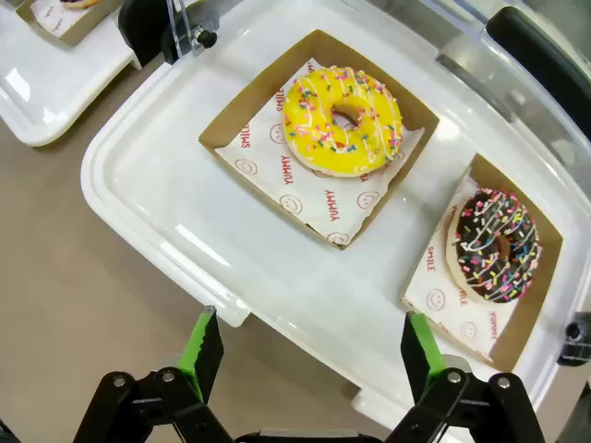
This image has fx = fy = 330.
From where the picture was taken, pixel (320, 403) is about 9.5 in away.
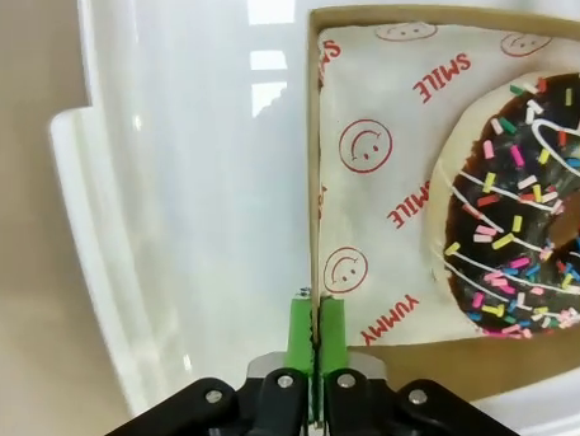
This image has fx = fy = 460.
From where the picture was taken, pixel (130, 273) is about 6.4 in away.
